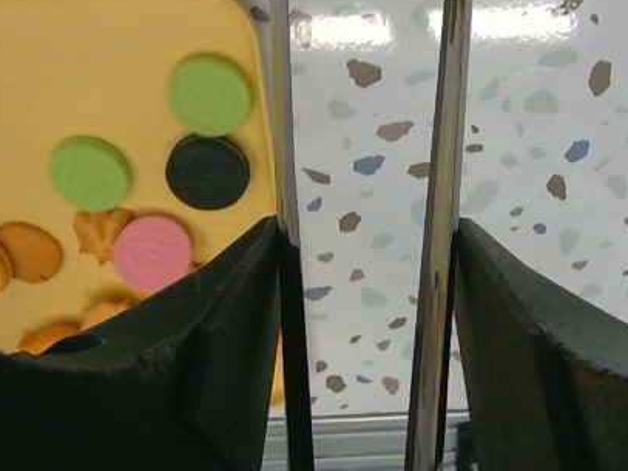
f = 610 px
> If a line-scan sensor read this frame column by column starting from the left edge, which would it capture first, the orange cookie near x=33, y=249 or the black round?
the orange cookie
> Would pushing the orange cookie toward the gripper mean moving it leftward in the camera's view?
no
> Cropping away the upper part of the picture bit by bit, which of the orange cookie or the black round is the last to remain?
the orange cookie
> With y measured upward from the image's bottom edge, is the y of the orange cookie less than the y of the black round?
yes
> If this photo were flipped left-to-right, on which side would the black round appear, left or right?
right
